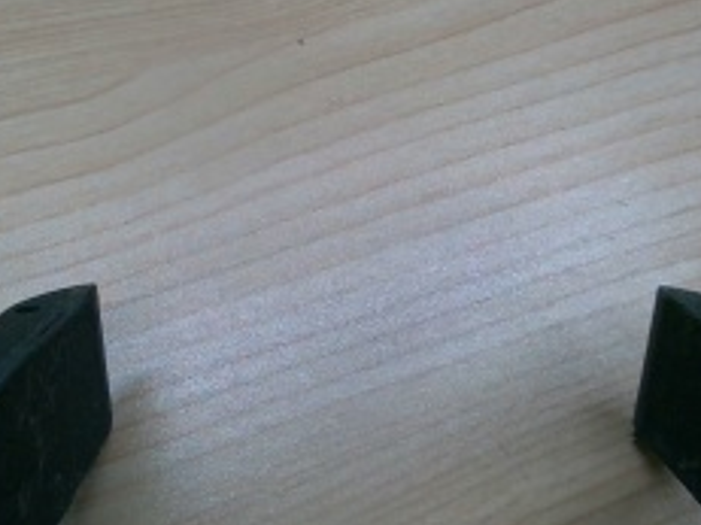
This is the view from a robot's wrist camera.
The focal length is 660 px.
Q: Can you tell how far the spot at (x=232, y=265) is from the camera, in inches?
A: 4.4
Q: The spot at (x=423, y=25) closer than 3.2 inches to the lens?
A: no
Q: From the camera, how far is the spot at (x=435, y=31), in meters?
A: 0.145
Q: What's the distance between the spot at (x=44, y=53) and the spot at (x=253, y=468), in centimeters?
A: 9.8
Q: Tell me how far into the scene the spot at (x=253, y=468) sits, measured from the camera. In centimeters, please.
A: 9.6
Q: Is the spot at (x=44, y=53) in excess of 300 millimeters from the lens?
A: no
